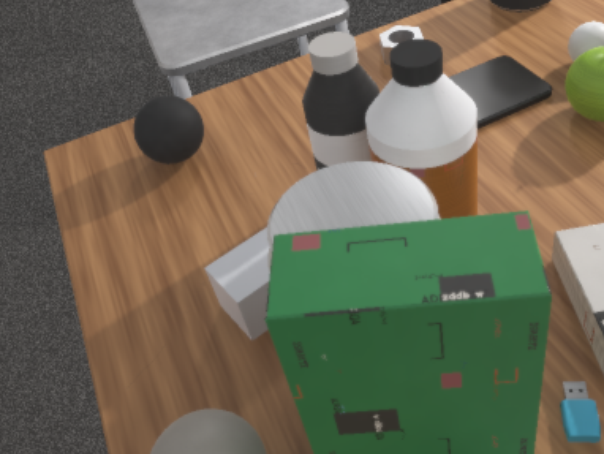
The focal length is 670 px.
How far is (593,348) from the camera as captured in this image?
1.253ft

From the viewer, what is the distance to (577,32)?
55.1 centimetres

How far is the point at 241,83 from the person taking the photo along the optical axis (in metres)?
0.651

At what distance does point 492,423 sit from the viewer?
27.0cm

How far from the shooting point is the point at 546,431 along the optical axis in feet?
1.176

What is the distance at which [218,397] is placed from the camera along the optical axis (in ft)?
1.355

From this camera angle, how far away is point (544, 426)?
360 millimetres

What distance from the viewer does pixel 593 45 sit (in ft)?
1.776
